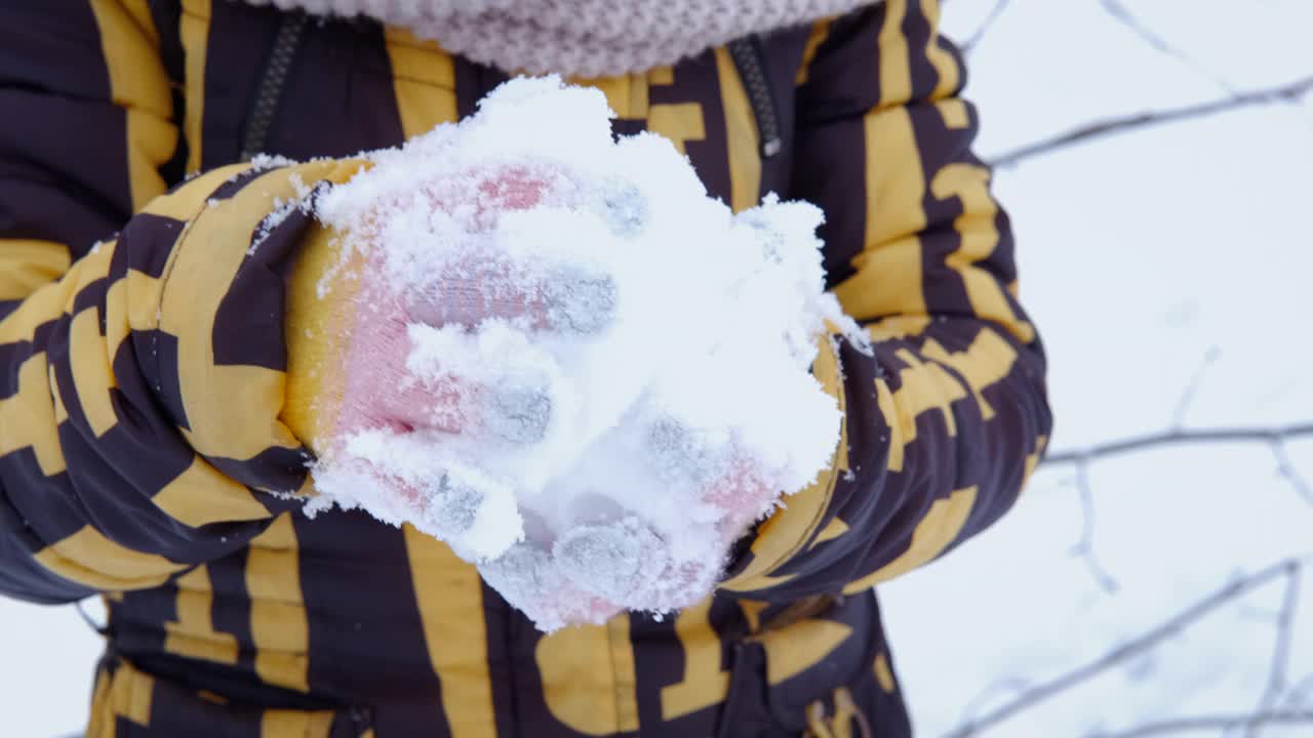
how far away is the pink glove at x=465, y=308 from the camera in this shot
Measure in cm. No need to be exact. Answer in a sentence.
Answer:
It's roughly 35 centimetres from the lens.
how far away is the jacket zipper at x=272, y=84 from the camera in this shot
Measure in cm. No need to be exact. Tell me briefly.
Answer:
52 centimetres from the camera.
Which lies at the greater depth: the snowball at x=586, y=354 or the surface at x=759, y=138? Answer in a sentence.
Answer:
The surface at x=759, y=138 lies farther out.
